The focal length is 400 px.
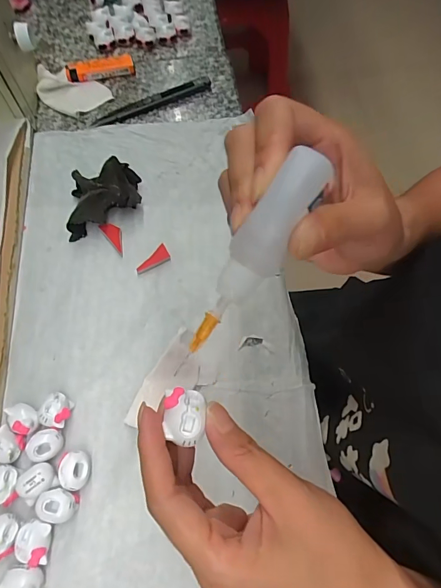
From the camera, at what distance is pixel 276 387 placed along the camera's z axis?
32.2cm

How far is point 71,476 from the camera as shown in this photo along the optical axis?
0.909 ft

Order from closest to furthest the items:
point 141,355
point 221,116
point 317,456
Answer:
1. point 317,456
2. point 141,355
3. point 221,116

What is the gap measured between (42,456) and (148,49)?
0.481 meters

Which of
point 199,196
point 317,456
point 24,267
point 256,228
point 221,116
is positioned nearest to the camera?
point 256,228

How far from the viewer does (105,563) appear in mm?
268

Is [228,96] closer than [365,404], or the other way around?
[365,404]

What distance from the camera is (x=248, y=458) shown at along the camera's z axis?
17.5 centimetres

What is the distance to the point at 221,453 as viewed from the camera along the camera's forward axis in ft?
0.578

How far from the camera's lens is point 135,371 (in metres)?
0.325

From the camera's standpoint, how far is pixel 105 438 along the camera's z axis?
30.4 cm

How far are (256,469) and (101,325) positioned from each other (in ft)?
0.698

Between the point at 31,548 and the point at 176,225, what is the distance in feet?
0.903

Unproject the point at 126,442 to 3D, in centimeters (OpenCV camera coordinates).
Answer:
(-7.1, 11.2, 30.2)

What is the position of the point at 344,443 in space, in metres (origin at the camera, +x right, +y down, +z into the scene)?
(0.085, 0.103, 0.277)

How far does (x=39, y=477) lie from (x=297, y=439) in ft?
0.612

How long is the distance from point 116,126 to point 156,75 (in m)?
0.100

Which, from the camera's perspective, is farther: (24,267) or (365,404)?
(24,267)

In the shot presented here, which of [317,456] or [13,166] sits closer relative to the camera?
[317,456]

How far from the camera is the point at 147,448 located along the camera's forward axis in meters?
0.172

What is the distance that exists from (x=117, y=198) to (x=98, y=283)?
8.2 cm

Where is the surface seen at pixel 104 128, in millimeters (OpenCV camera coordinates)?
(-128, -182, 440)

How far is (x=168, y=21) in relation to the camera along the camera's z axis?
510 millimetres
